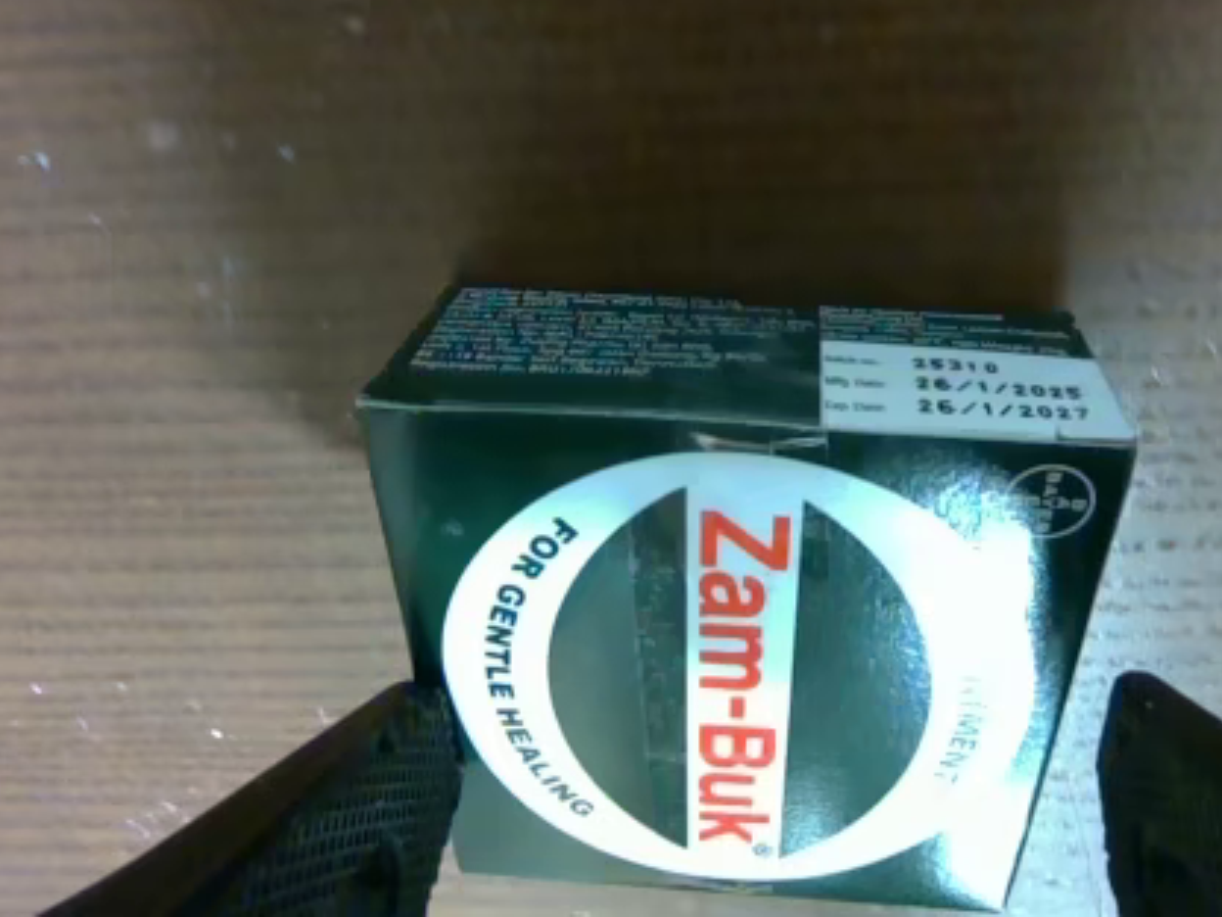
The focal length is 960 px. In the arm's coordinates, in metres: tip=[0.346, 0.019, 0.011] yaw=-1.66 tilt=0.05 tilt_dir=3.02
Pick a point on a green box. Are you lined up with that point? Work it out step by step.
Green box: pixel (750, 515)
Spot straight below the gripper: (744, 727)
Offset right in the image ≈ 0.000 m
Offset up in the image ≈ 0.029 m
Image right, in the arm's axes = (cos(yaw), sin(yaw)) = (cos(-1.66), sin(-1.66)) = (-0.089, -0.996)
Image up, in the arm's axes = (-sin(yaw), cos(yaw)) = (0.996, -0.089)
Move = offset right × image right + offset up × image up = 0.000 × (-0.089, -0.996) + 0.029 × (0.996, -0.089) = (0.029, -0.003) m
Target = tip + move = (0.346, 0.019) + (0.029, -0.003) = (0.375, 0.016) m
Distance to move = √(0.029² + (-0.003)²) = 0.029 m
Lined up (within 0.02 m)? 0.029 ≥ 0.02, so no
